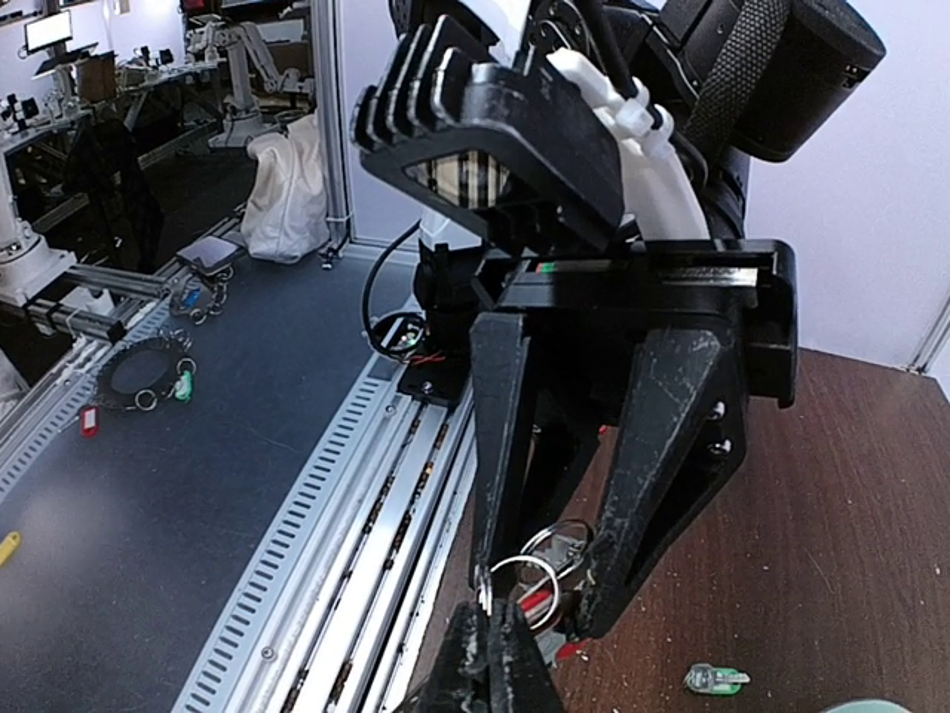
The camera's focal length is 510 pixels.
**How far does the hand have to reach forward to get level with the green-tagged key at <707, 679>? Give it in inches.**
4.7 inches forward.

**For the next grasp on the green-tagged key at <707, 679>, shift left or shift right?**
The green-tagged key at <707, 679>? right.

**Determine the vertical component, in the gripper camera image, of the green-tagged key at <707, 679>'s offset from the gripper's pointing line. Give it in inches.**
Move 10.4 inches down.

